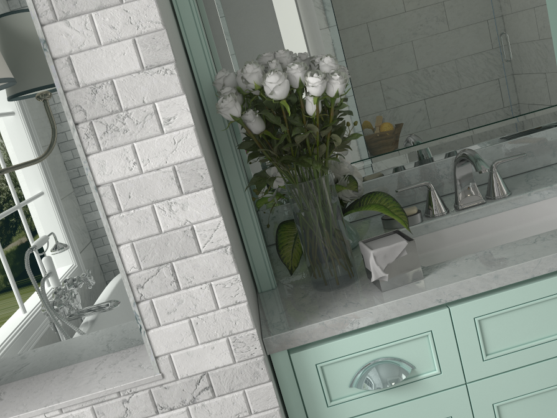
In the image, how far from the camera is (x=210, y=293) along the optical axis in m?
1.21

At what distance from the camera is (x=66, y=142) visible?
1.30 meters

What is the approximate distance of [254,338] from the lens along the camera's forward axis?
1.24m

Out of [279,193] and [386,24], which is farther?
[386,24]

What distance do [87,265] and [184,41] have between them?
2.05ft

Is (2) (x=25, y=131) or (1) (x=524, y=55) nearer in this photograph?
(2) (x=25, y=131)

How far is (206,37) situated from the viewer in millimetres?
1854

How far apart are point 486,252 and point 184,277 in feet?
2.58

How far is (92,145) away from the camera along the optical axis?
3.68ft

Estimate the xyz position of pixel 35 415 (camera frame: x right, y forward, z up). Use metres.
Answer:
(-0.54, 1.24, -0.45)

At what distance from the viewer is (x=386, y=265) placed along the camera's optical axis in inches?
53.5

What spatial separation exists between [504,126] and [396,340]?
1.03 metres

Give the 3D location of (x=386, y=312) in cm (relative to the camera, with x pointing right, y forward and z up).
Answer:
(26, 133, -25)

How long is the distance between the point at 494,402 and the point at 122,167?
1.08 meters

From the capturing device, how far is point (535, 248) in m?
1.39

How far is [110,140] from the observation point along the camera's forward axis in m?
1.12

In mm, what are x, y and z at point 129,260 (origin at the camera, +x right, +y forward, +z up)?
(-318, 1182, -111)

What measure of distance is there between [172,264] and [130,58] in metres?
0.44

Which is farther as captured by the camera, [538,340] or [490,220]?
[490,220]

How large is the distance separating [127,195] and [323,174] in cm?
56

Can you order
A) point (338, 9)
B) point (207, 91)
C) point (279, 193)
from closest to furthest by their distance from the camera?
point (207, 91) < point (279, 193) < point (338, 9)

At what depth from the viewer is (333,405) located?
4.55 ft

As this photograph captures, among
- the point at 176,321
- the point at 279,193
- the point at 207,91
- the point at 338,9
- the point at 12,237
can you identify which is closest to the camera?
the point at 176,321
